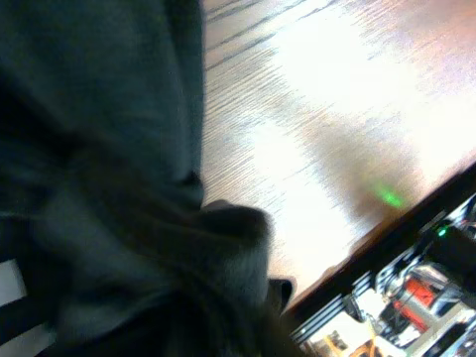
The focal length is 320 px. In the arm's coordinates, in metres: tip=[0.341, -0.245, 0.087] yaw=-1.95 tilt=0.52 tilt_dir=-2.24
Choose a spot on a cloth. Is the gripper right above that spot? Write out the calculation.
Cloth: pixel (55, 110)
Where the gripper would land: (142, 165)
Offset right in the picture ≈ -0.030 m
Offset up in the picture ≈ 0.031 m
Picture right, in the arm's axes = (cos(yaw), sin(yaw)) = (cos(-1.95), sin(-1.95)) = (-0.370, -0.929)
Picture up, in the arm's axes = (-sin(yaw), cos(yaw)) = (0.929, -0.370)
Move = offset right × picture right + offset up × picture up = -0.030 × (-0.370, -0.929) + 0.031 × (0.929, -0.370) = (0.040, 0.016) m
Goal = tip + move = (0.341, -0.245) + (0.040, 0.016) = (0.381, -0.229) m
Length of the move = √(0.040² + 0.016²) = 0.043 m
Lined up (within 0.02 m)? 0.043 ≥ 0.02, so no
